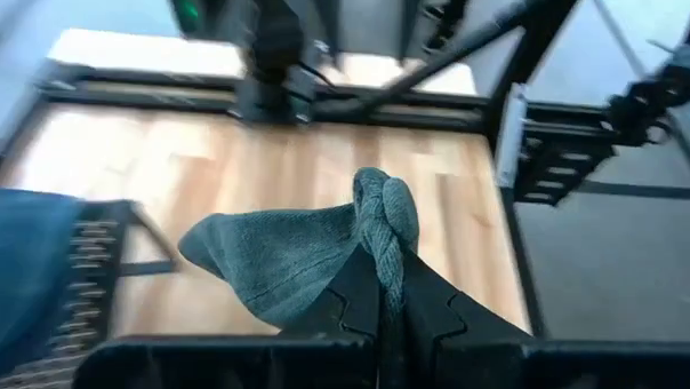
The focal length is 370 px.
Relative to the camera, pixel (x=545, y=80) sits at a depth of 220 centimeters.
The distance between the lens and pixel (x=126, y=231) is 33 centimeters.
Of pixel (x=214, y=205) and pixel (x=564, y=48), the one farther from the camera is pixel (x=564, y=48).
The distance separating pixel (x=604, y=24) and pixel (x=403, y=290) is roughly 340 centimeters.
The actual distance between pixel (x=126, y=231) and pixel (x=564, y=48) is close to 283 centimeters.
